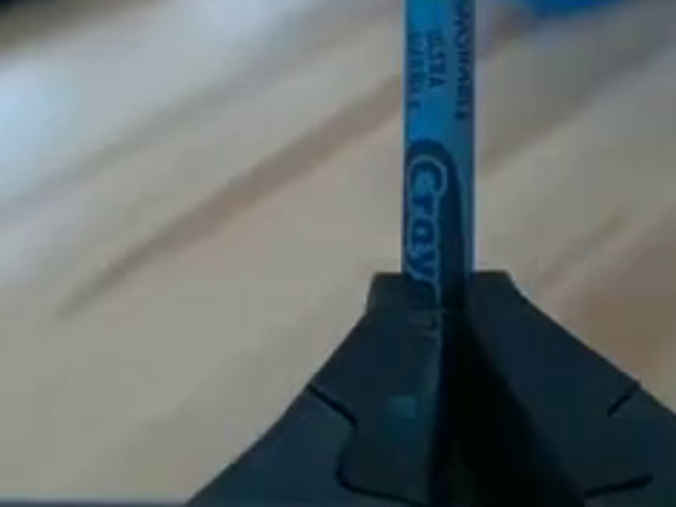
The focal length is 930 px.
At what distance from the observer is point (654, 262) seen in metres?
0.317

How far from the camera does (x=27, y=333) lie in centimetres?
27.6

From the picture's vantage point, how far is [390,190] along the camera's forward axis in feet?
1.062

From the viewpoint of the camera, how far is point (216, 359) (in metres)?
0.277

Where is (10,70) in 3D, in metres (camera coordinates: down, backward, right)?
(-0.068, -0.339, -0.120)

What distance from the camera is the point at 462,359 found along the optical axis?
0.089 meters

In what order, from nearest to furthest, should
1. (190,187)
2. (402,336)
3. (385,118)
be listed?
(402,336) < (190,187) < (385,118)

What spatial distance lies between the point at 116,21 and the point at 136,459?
0.183 m

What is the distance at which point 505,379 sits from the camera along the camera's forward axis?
79 millimetres

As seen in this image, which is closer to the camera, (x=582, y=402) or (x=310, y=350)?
(x=582, y=402)

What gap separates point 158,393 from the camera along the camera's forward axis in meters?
0.269

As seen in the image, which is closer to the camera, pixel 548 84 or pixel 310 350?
pixel 310 350

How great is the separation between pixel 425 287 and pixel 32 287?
0.695ft

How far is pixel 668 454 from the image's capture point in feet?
0.216

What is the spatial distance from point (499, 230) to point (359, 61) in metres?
0.094

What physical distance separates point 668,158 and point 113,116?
20.7 cm

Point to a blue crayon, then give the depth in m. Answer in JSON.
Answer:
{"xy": [431, 41], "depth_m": 0.103}

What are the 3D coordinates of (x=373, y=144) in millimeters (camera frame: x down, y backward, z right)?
(-40, -336, 13)
